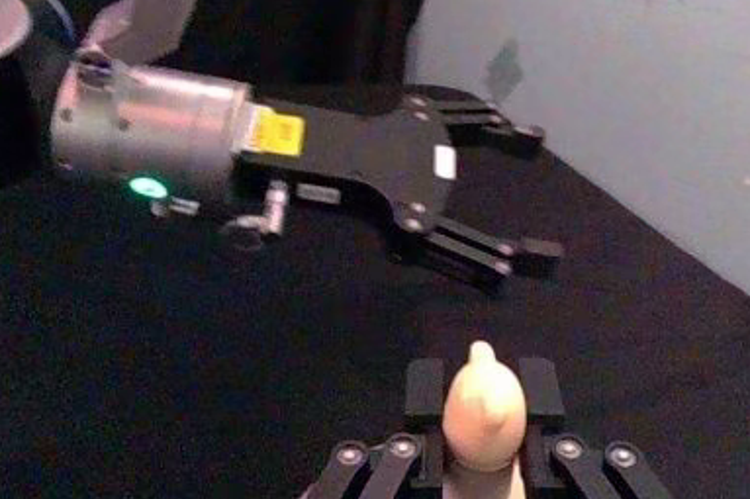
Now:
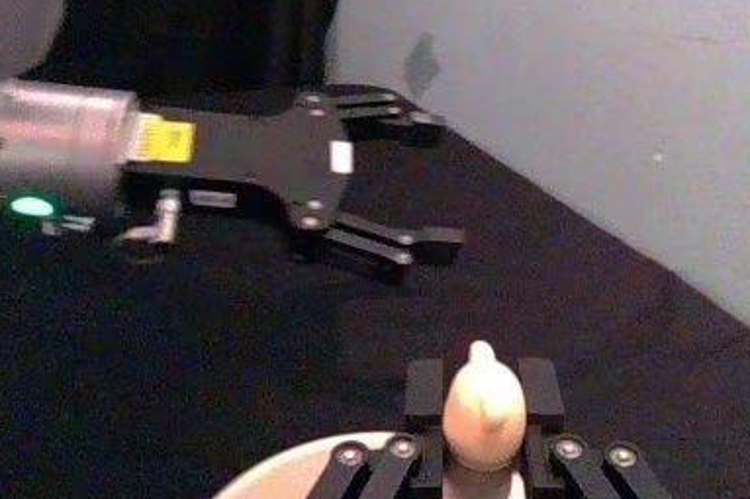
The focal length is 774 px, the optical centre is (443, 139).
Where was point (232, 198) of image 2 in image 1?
[336, 194]
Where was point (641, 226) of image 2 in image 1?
[724, 249]
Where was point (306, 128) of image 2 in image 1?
[411, 130]
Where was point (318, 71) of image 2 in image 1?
[398, 71]
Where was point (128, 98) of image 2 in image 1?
[244, 89]
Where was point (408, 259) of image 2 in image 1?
[507, 269]
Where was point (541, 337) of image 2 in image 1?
[627, 355]
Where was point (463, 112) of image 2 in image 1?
[545, 121]
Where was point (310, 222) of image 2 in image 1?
[412, 224]
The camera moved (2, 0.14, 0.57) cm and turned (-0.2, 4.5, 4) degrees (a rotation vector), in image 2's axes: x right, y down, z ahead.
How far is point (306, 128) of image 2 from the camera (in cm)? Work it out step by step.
In image 1: (411, 130)
Lens distortion: small
Without the rotation = (411, 130) rotated by (0.2, -4.5, -4) degrees = (349, 132)
Disparity in x = 349 - 306 = 43 px
Pixels from centre = 349 - 443 = -94 px
Depth = (focal length * move right - pixels from centre * move ahead) / disparity = (774 * 2 - (-94) * 0.57) / 43 = (1548 - (-53.58)) / 43 = 1601.58 / 43 = 37.2 cm
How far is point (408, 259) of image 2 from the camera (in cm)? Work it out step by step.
In image 1: (507, 269)
Lens distortion: small
Without the rotation = (507, 269) rotated by (0.2, -4.5, -4) degrees = (455, 263)
Disparity in x = 455 - 408 = 47 px
Pixels from centre = 455 - 443 = 12 px
Depth = (focal length * move right - pixels from centre * move ahead) / disparity = (774 * 2 - 12 * 0.57) / 47 = (1548 - 6.84) / 47 = 1541.16 / 47 = 32.8 cm
